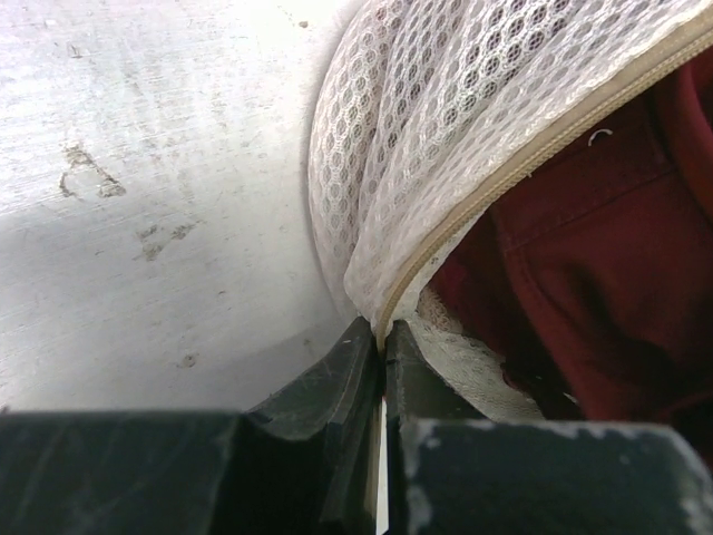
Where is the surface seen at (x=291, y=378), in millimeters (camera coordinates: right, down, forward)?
(-20, 34, 151)

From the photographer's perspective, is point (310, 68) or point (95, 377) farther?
point (310, 68)

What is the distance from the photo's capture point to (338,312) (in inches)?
6.22

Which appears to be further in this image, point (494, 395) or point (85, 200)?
point (494, 395)

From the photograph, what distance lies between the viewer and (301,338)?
152mm

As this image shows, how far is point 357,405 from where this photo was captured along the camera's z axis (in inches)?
3.47

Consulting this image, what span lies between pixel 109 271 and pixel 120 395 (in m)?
0.031

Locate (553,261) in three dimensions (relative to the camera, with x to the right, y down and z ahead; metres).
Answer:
(0.057, -0.002, 0.135)

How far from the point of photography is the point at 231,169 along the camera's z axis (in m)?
0.136

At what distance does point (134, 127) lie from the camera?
4.82 inches

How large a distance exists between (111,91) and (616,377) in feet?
0.508

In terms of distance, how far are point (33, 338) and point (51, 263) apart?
1.7 cm

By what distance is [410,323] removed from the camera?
0.133 m

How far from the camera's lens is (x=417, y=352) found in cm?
11.1

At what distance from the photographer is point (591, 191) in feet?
0.426

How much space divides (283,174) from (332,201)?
0.018 meters
